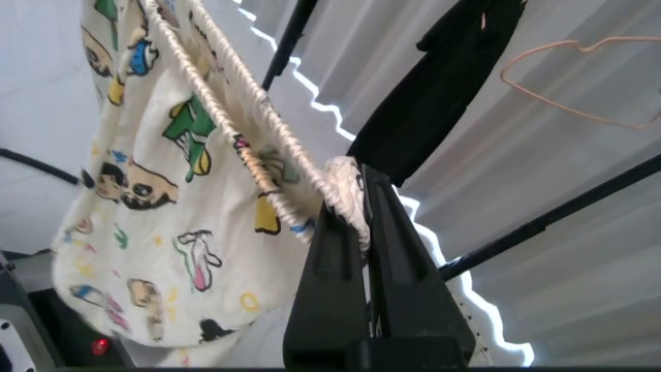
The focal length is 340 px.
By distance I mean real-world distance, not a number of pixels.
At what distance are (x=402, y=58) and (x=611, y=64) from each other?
55.2cm

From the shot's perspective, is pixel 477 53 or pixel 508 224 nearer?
pixel 477 53

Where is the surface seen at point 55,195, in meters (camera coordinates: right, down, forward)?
(-0.747, 0.024, 0.908)

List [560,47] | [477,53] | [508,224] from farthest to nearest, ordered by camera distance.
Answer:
[508,224] → [560,47] → [477,53]

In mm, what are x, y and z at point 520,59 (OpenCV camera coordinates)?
(505, -334, 865)

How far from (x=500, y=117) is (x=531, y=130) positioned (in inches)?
3.57

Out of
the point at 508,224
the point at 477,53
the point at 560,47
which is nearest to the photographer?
the point at 477,53

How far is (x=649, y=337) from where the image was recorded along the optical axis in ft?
2.779

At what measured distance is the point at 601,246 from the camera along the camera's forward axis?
34.08 inches

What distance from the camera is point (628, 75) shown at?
745 millimetres

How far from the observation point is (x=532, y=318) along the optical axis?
102.5 centimetres

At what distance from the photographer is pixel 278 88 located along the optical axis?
1.491m

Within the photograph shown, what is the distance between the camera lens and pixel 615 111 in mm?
780

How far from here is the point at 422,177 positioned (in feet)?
3.876

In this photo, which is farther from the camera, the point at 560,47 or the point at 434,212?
the point at 434,212

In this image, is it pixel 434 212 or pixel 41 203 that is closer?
pixel 41 203

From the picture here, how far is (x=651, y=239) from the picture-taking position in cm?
79.8

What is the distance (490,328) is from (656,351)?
0.409 m

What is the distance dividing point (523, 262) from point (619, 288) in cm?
22.7

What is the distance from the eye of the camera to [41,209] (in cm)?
87.5

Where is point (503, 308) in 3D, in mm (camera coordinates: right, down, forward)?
(573, 394, 1076)

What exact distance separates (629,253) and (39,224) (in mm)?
1511

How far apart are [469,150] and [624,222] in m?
0.424
